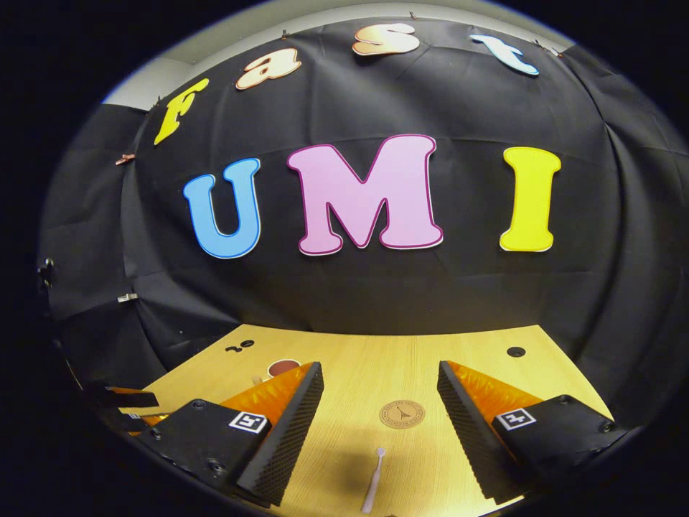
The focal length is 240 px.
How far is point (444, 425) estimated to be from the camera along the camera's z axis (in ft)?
0.933

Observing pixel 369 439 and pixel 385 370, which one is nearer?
pixel 369 439

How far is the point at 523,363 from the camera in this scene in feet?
1.234

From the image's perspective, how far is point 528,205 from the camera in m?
0.416

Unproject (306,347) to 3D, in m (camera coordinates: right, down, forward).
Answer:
(-0.120, 0.299, 0.639)

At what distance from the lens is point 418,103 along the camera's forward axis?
0.415m

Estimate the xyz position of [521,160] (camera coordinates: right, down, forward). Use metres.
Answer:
(0.414, -0.278, 0.387)

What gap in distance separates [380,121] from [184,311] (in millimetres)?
994

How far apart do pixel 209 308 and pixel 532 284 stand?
1.092 m

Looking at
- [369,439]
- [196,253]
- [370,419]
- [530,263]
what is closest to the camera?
[369,439]

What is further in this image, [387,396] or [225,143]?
[225,143]

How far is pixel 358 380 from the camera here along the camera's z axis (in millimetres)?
469

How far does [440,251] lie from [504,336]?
1.162ft

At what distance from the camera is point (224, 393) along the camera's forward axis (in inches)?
16.65

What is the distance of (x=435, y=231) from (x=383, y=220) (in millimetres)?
125

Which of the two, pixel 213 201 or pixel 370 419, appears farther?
pixel 213 201

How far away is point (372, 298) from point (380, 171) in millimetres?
363

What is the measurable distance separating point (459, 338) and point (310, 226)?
0.538 metres

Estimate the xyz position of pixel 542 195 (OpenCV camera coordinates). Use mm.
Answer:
(480, -186, 396)

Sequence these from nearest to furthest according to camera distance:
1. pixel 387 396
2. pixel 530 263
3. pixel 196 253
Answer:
pixel 387 396
pixel 530 263
pixel 196 253

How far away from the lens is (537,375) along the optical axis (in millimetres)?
316

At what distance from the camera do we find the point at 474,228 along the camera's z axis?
1.571ft

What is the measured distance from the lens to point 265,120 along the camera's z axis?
1.629 feet
